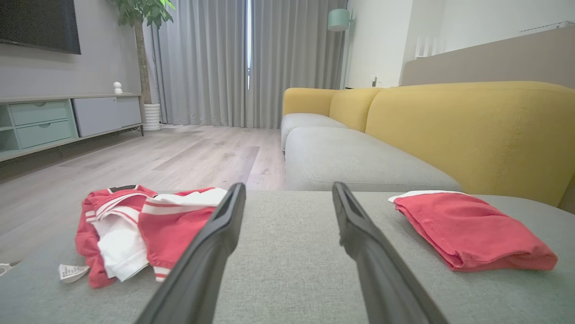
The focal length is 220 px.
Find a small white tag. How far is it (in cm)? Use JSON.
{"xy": [72, 271], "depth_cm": 23.7}
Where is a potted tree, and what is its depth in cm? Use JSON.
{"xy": [142, 54], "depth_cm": 274.2}
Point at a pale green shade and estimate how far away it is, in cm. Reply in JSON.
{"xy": [339, 19], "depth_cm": 281.7}
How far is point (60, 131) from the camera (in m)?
1.598
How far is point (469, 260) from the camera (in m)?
0.259
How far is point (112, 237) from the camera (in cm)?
24.6
